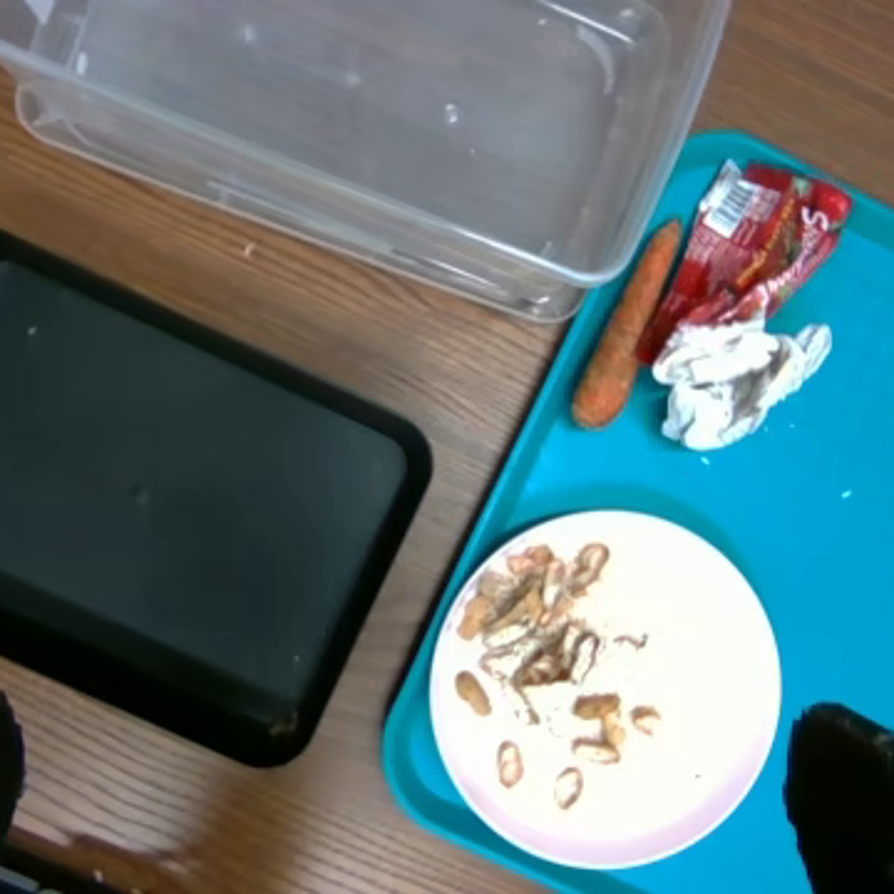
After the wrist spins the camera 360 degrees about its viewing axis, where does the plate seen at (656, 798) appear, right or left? right
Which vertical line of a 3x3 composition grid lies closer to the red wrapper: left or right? right
